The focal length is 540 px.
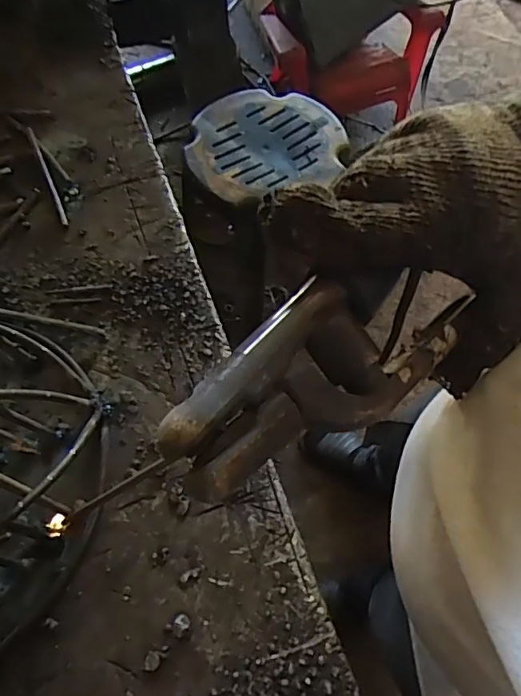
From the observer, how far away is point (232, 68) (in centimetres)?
149.7

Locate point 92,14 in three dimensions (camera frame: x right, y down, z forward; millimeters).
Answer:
(-158, -312, 507)

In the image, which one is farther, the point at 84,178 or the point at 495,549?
the point at 84,178

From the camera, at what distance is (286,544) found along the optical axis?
305 mm

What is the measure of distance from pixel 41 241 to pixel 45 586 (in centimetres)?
24.6

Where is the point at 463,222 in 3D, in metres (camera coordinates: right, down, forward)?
(0.087, -0.054, 0.232)

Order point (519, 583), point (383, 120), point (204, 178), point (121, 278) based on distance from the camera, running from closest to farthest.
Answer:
point (519, 583), point (121, 278), point (204, 178), point (383, 120)

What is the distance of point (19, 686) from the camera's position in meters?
0.280

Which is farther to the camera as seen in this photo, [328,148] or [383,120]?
[383,120]

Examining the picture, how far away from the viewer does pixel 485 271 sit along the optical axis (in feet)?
0.820

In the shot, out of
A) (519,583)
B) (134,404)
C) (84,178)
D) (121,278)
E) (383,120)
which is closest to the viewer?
(519,583)

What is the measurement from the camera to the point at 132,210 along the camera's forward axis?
42.1 cm

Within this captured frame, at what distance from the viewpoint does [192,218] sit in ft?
4.849

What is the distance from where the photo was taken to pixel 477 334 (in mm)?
276

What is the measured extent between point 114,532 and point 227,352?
129 mm

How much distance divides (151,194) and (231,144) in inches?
27.40

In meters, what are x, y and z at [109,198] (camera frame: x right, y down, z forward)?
(-0.119, -0.119, 0.428)

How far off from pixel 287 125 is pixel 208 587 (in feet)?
3.205

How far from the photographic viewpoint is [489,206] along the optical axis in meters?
0.232

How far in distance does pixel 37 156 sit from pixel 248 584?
36.2 centimetres

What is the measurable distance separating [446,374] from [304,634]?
0.509ft

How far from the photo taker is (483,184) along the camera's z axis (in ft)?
0.765

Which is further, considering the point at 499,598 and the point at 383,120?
the point at 383,120
